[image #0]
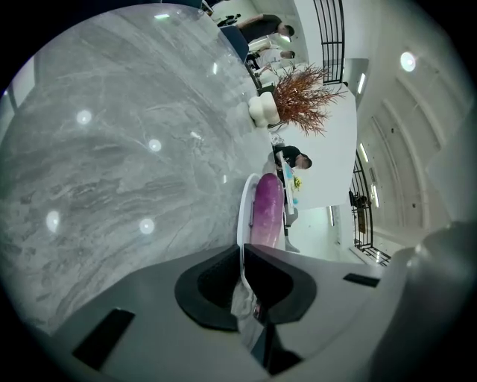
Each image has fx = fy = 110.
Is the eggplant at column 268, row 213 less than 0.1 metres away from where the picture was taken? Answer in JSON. {"answer": false}
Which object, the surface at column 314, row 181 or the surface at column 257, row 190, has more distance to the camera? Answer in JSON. {"answer": "surface at column 314, row 181"}
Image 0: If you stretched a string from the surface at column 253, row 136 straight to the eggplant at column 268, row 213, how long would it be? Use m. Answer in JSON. {"answer_m": 0.227}
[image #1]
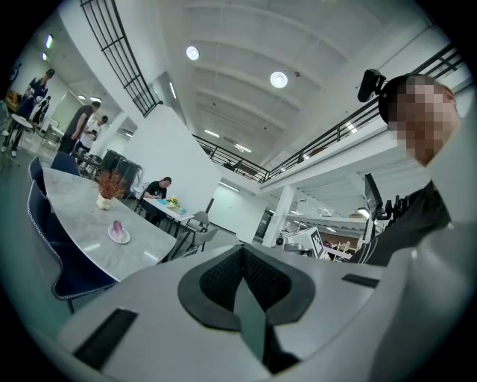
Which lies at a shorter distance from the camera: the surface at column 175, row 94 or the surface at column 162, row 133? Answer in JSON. {"answer": "surface at column 162, row 133"}
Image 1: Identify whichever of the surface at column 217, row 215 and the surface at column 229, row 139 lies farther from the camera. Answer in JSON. {"answer": "surface at column 229, row 139"}
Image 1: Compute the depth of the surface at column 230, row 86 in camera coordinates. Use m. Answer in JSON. {"answer_m": 4.256}
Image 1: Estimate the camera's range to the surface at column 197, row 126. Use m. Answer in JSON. {"answer_m": 7.197}
